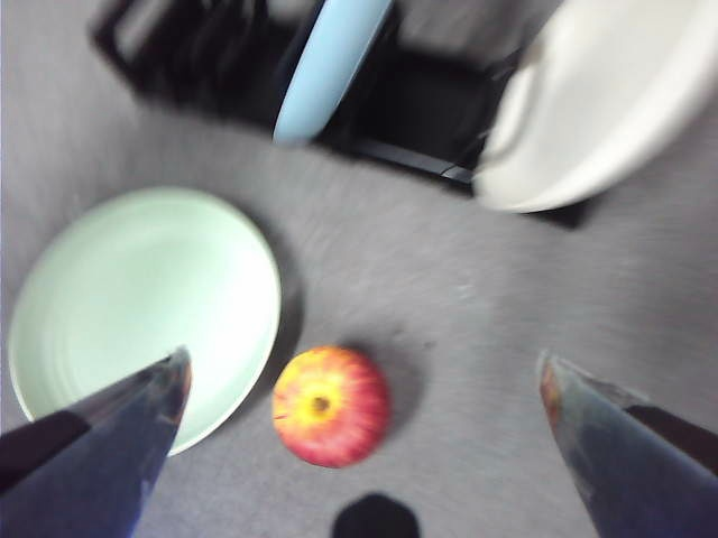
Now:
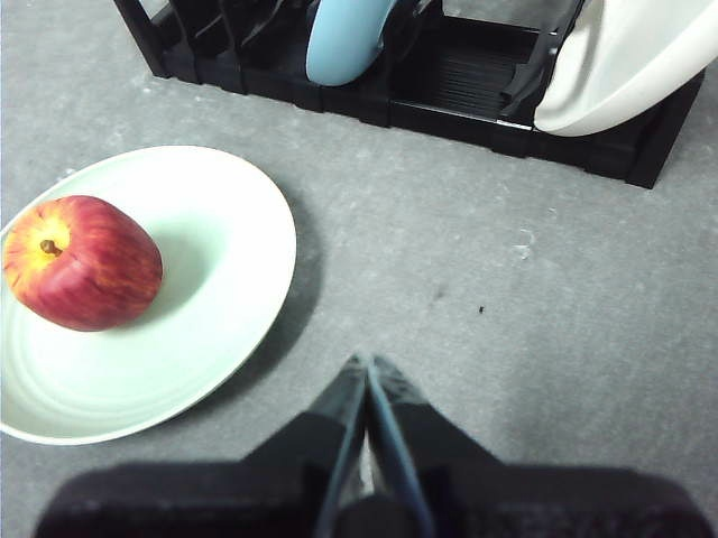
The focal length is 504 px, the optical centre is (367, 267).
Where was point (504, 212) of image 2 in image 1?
[451, 252]
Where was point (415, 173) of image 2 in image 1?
[378, 212]
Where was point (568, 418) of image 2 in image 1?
[488, 434]
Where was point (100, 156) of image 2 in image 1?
[101, 192]
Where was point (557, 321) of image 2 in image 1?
[486, 354]
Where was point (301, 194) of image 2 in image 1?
[281, 231]
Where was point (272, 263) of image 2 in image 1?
[260, 308]
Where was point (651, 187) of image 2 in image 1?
[574, 229]
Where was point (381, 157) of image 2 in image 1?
[348, 195]
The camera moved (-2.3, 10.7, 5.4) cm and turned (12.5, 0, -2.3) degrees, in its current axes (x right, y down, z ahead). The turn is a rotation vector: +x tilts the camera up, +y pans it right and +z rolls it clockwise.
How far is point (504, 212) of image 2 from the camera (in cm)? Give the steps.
Same point in image 1: (451, 252)
Lens distortion: small
With the camera's turn undone = (451, 252) rotated by (-12.5, 0, 2.3) degrees = (451, 367)
Disparity in y = 367 - 212 = 155 px
Pixels from centre = 367 - 267 = 100 px
Depth = (focal length * move down - pixels from centre * move ahead) / disparity = (504 * 10.7 - 100 * 5.4) / 155 = (5392.8 - 540) / 155 = 4852.8 / 155 = 31.3 cm
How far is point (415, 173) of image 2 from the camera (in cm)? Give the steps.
Same point in image 1: (378, 212)
Lens distortion: small
With the camera's turn undone = (378, 212) rotated by (-12.5, 0, 2.3) degrees = (378, 323)
Disparity in y = 323 - 173 = 150 px
Pixels from centre = 323 - 267 = 56 px
Depth = (focal length * move down - pixels from centre * move ahead) / disparity = (504 * 10.7 - 56 * 5.4) / 150 = (5392.8 - 302.4) / 150 = 5090.4 / 150 = 33.9 cm
